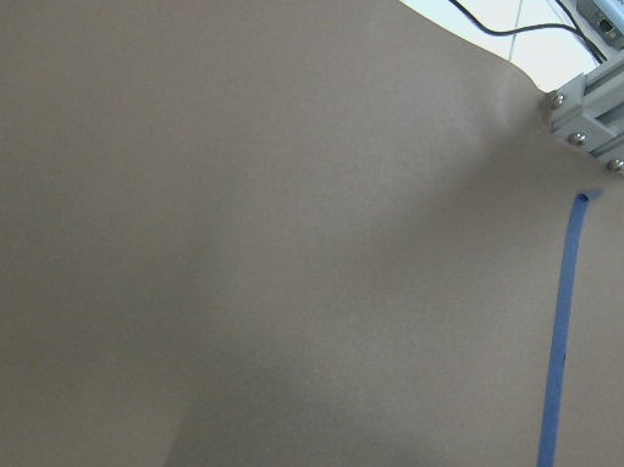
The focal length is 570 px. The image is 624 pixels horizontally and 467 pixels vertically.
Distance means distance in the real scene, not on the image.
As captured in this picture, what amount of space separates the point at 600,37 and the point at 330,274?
517 millimetres

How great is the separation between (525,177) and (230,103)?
0.177 meters

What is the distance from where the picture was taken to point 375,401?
24.5 centimetres

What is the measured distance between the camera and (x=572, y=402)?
29.3 centimetres

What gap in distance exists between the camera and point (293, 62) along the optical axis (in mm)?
290

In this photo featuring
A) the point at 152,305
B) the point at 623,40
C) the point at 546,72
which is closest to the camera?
the point at 152,305

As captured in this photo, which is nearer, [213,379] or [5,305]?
[5,305]

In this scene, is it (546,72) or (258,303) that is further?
(546,72)

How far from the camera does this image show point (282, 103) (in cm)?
27.9

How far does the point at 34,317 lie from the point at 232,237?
8.4 cm

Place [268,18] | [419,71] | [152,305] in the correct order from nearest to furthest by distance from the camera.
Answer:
1. [152,305]
2. [268,18]
3. [419,71]

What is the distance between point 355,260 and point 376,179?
4.6cm

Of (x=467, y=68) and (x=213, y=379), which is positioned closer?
(x=213, y=379)

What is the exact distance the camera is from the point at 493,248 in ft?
1.005

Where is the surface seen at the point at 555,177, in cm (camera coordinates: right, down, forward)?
(14.3, -3.3, 34.4)

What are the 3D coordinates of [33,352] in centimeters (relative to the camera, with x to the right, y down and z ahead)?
(-9.9, 4.2, 19.6)

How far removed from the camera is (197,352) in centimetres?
22.0

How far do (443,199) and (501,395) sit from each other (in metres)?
0.102

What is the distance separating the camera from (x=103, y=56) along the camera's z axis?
0.246 metres

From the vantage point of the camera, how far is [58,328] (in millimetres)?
202

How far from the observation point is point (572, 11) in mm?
615

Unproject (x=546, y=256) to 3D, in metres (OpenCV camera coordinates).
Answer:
(0.129, 0.013, 0.321)

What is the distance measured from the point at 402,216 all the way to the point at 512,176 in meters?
0.084
